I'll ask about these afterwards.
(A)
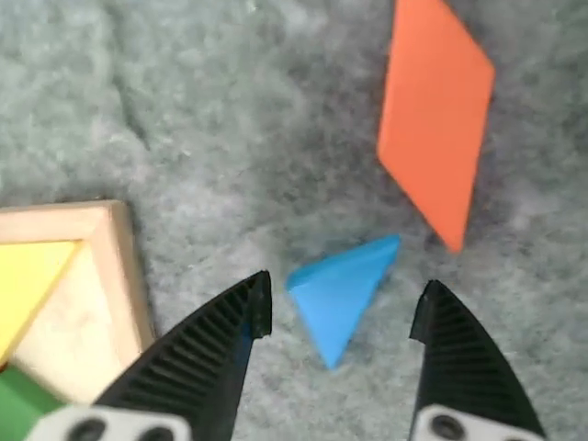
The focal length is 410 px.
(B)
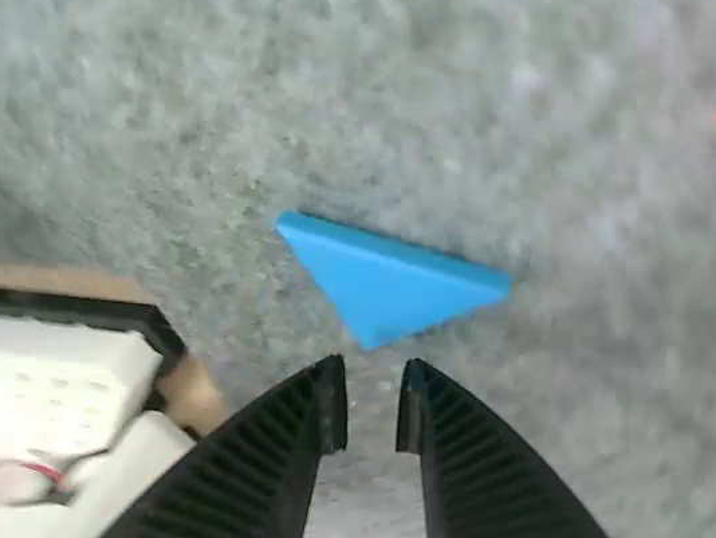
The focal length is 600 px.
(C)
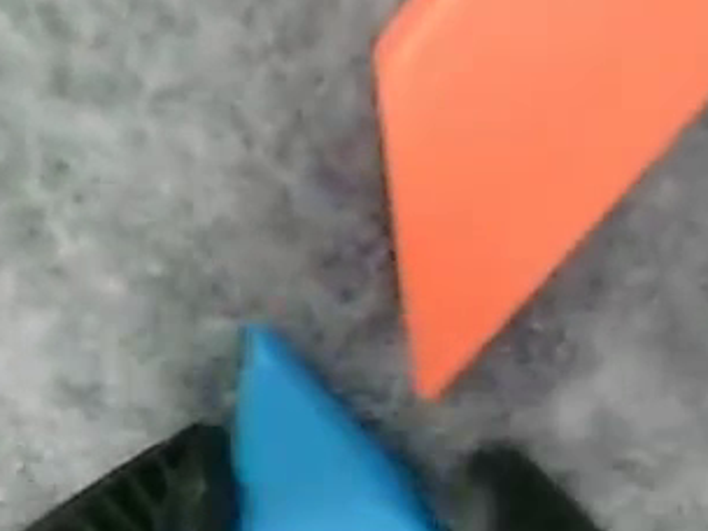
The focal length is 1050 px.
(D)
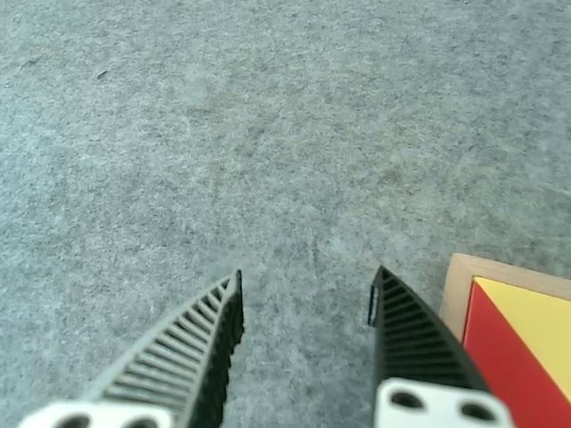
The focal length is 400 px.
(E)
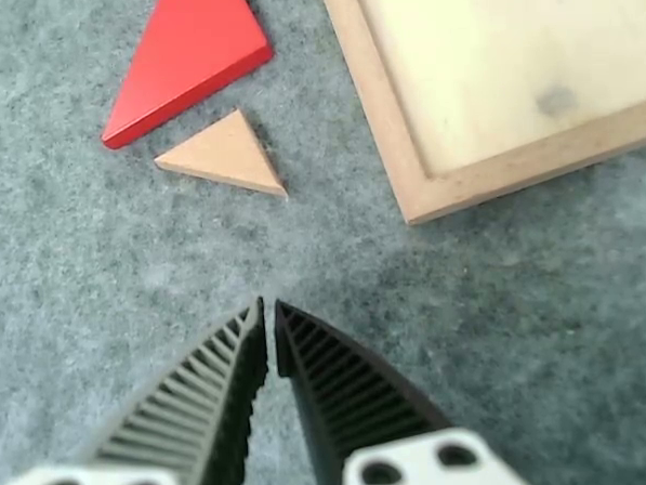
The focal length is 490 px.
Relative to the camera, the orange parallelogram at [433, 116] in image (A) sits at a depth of 106 mm.
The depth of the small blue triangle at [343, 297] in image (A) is 124 mm.
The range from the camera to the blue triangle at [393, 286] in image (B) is 125 mm.
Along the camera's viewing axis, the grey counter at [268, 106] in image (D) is 227 mm out.
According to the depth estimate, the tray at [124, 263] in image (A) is 132 mm from the camera.
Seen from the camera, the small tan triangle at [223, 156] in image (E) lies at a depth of 162 mm.
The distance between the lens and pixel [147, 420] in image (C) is 116 mm.
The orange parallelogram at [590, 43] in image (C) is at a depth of 91 mm.
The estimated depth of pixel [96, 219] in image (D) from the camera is 206 mm.
